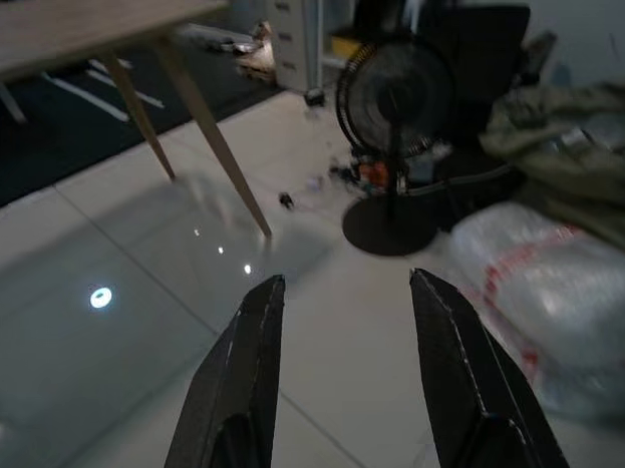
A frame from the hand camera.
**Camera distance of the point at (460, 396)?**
Roughly 7.5 cm

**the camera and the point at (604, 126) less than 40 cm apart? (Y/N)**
N

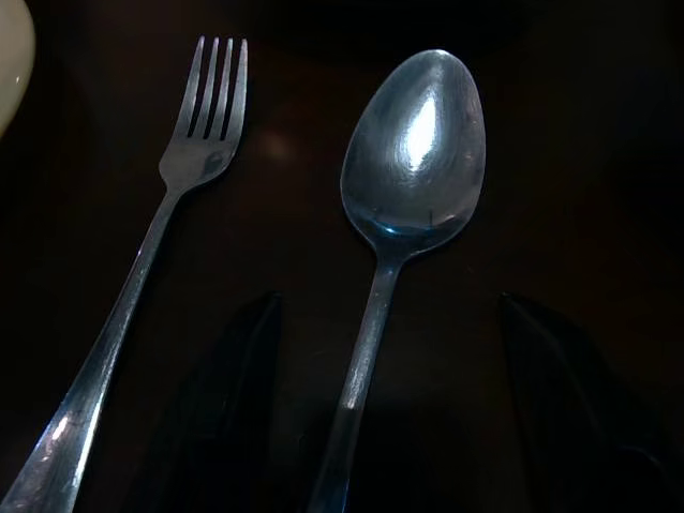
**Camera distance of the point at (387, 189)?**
Roughly 11.3 cm

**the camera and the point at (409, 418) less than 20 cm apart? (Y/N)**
Y

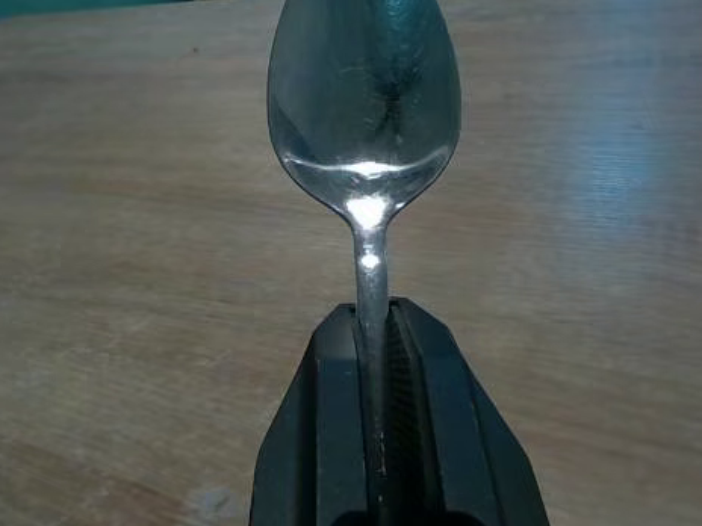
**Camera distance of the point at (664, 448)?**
Roughly 17.1 cm

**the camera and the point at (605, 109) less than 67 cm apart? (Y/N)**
Y

